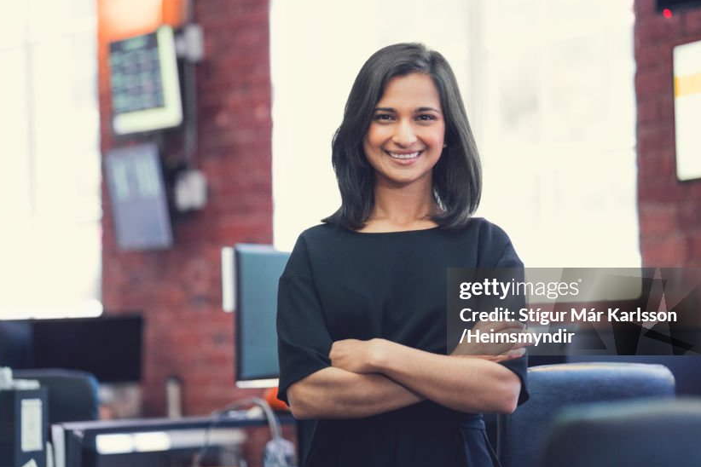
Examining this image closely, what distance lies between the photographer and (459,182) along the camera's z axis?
163 cm

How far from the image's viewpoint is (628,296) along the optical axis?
2191 millimetres

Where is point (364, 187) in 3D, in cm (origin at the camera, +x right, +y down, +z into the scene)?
(2, -7, 164)

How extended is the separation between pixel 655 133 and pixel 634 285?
6.32 feet

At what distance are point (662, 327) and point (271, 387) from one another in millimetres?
2756

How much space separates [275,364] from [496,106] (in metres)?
2.04

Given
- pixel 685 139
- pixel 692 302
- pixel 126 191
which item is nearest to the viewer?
pixel 692 302

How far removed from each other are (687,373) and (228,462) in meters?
3.19

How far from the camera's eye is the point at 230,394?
19.0ft

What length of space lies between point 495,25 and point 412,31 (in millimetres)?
491

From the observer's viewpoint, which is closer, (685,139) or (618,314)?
(618,314)

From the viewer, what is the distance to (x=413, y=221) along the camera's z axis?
1628 mm

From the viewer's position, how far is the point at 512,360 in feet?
5.11

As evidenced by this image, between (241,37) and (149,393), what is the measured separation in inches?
78.0

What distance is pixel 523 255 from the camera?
15.8 ft

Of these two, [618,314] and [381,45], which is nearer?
[618,314]

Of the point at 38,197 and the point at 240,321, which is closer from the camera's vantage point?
the point at 240,321

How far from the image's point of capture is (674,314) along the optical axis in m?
2.53

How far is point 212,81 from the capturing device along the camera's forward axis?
5987mm

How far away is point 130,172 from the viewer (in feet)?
20.2

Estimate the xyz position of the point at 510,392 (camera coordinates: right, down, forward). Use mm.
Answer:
(216, 215, 1544)

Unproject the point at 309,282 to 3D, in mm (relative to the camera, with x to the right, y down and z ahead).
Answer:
(-58, 68, 1591)

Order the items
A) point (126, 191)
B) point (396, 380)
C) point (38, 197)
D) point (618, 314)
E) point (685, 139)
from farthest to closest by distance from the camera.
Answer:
point (38, 197) → point (126, 191) → point (685, 139) → point (618, 314) → point (396, 380)
